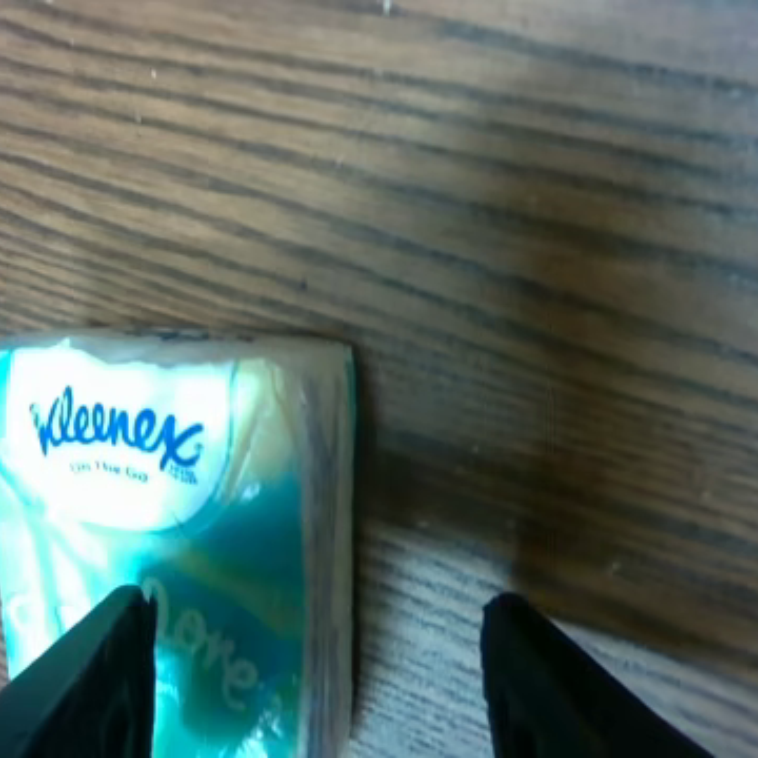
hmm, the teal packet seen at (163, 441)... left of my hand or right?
left
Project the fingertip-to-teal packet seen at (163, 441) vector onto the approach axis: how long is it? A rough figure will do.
1cm
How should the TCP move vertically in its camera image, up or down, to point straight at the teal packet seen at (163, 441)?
up
